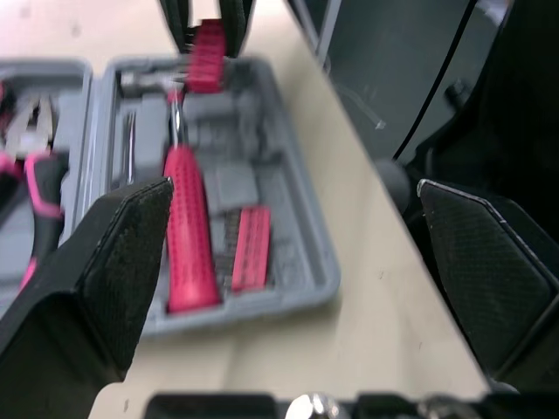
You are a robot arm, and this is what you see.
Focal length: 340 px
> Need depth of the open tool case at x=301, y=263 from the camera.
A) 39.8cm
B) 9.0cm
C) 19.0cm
C
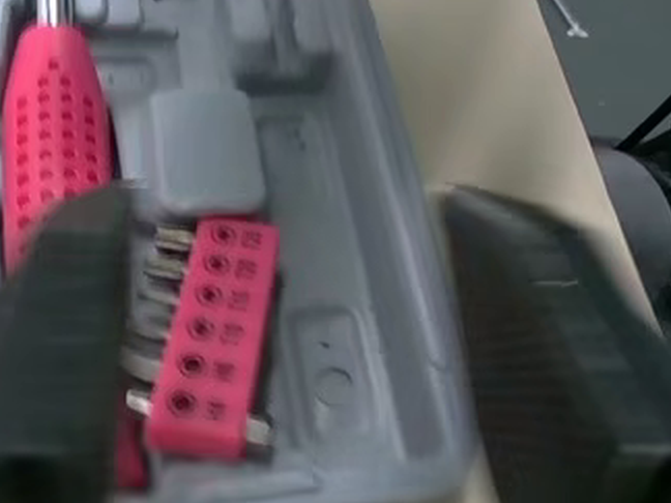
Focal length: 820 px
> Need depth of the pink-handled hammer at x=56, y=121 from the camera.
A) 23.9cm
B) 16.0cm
B
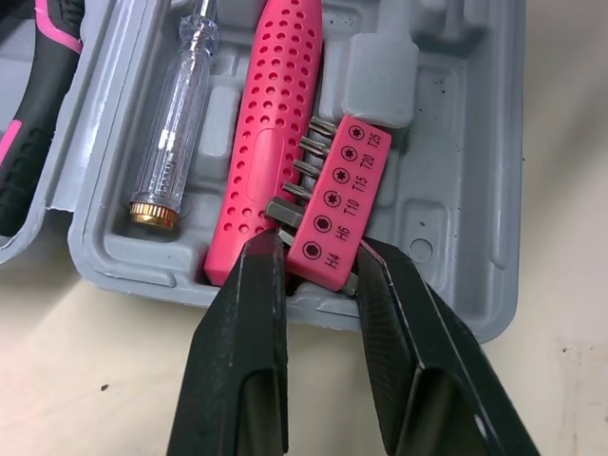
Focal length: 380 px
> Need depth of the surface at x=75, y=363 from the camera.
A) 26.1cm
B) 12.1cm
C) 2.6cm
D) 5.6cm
B
